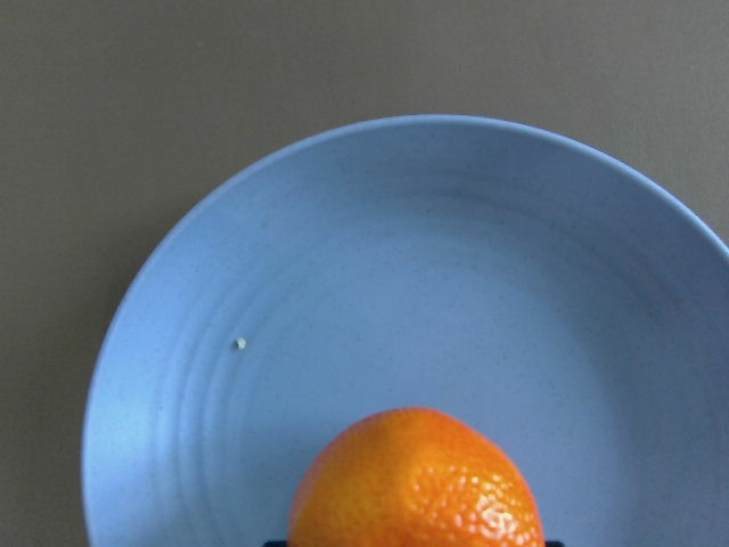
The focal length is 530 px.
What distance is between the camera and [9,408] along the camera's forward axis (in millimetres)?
208

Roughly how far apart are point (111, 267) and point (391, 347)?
0.112 meters

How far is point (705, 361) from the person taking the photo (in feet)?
0.566

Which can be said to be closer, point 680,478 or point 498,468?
point 498,468

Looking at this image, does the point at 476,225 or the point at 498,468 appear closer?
the point at 498,468

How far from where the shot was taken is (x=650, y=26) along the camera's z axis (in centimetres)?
18.3

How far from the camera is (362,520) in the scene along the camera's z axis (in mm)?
116

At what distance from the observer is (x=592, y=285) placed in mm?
183

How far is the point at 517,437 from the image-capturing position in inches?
7.25

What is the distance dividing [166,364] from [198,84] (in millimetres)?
104

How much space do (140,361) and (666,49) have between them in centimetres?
21.1

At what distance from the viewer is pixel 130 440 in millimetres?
179

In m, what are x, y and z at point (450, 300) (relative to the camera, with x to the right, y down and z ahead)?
(0.030, 0.010, 0.187)

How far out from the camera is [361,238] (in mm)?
189

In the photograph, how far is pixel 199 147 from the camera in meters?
0.199

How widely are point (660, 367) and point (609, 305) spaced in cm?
2.6

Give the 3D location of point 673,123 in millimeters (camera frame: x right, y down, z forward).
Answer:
(107, -52, 183)

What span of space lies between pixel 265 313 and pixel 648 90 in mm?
156

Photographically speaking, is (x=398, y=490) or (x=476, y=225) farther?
(x=476, y=225)

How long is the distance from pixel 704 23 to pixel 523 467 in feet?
0.547

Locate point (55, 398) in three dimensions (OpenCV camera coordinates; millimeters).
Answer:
(-122, 50, 206)
